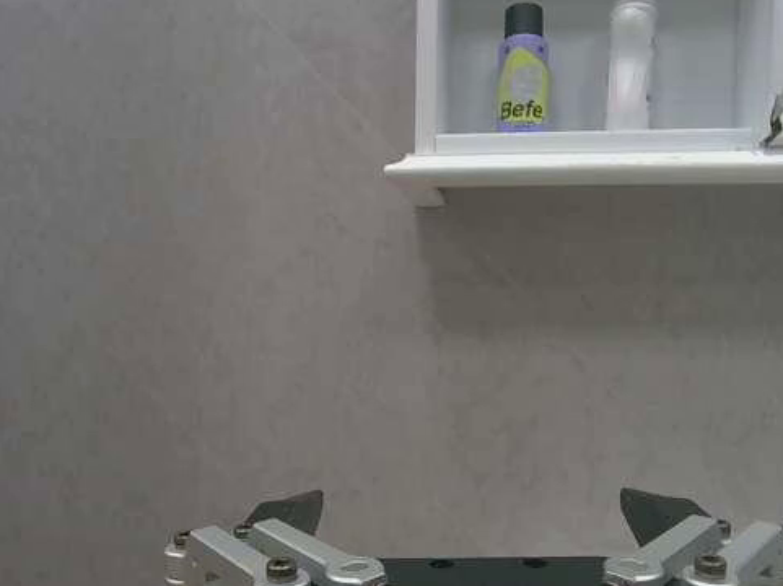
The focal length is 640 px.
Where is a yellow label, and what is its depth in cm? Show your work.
Location: (523, 93)
Endpoints: (498, 87), (549, 87)
Span in the image = 549 - 498 = 51 px
Physical span ≈ 4.3 cm
Depth = focal length × physical span / span in the image = 640 × 4.3 / 51 = 54.0 cm
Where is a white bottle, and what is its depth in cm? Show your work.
Location: (635, 13)
Endpoints: (611, 48), (653, 50)
Span in the image = √((653 - 611)² + (50 - 48)²) = 42 px
Physical span ≈ 3.5 cm
Depth = focal length × physical span / span in the image = 640 × 3.5 / 42 = 53.3 cm
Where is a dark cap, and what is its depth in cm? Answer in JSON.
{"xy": [523, 20], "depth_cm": 55.0}
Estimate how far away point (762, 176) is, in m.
0.491
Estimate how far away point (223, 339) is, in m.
0.672
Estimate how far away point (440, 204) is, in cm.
62.4
